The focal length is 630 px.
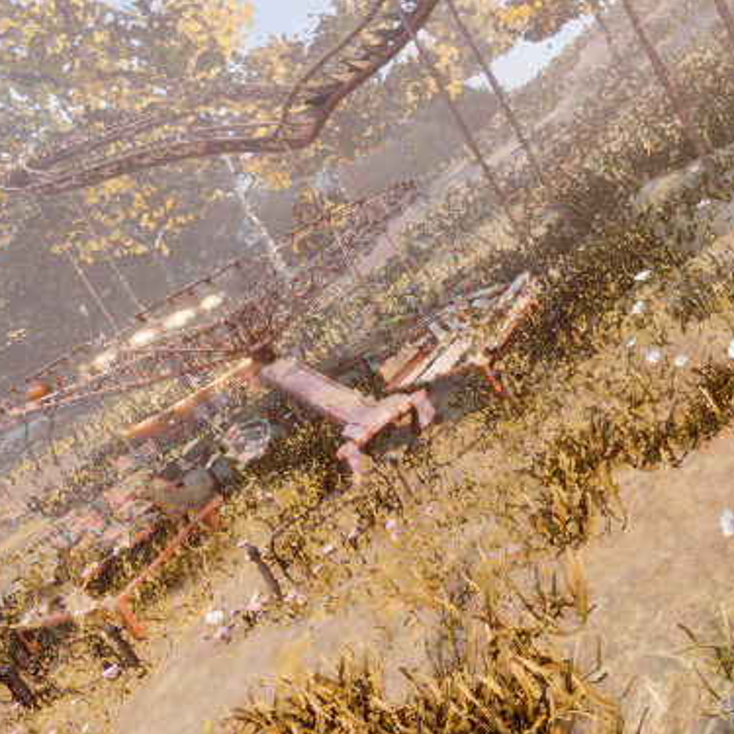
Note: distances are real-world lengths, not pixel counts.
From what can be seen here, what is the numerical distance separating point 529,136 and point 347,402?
152ft

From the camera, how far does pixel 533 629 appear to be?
198 inches

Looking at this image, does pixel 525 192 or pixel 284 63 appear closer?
pixel 525 192

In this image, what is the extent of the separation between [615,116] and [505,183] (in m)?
8.40

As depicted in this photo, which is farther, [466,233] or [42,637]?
[466,233]

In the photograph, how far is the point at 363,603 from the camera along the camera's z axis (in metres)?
7.06

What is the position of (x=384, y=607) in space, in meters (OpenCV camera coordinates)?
(0.24, 2.34, 6.66)

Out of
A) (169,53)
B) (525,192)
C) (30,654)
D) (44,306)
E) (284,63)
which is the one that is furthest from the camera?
(44,306)

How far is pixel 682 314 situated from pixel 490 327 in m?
3.47

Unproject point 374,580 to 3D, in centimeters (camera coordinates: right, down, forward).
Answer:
(15, 230, 735)

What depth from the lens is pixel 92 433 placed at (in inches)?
2032

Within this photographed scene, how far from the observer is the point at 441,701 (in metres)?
4.84

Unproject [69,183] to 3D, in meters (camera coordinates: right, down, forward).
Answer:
(-16.87, -10.87, 37.58)

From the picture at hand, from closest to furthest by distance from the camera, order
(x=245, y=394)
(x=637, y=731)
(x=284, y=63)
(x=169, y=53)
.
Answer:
(x=637, y=731)
(x=245, y=394)
(x=169, y=53)
(x=284, y=63)

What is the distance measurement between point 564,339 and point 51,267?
79.2 m

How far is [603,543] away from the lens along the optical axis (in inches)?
217

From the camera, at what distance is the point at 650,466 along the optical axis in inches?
237

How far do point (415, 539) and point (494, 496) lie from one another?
1016mm

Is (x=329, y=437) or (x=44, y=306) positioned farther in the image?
(x=44, y=306)

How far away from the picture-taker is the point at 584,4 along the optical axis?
32318mm

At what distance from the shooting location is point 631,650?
4.32 meters

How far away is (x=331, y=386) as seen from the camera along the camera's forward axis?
12.7m

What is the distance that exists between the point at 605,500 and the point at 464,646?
175cm
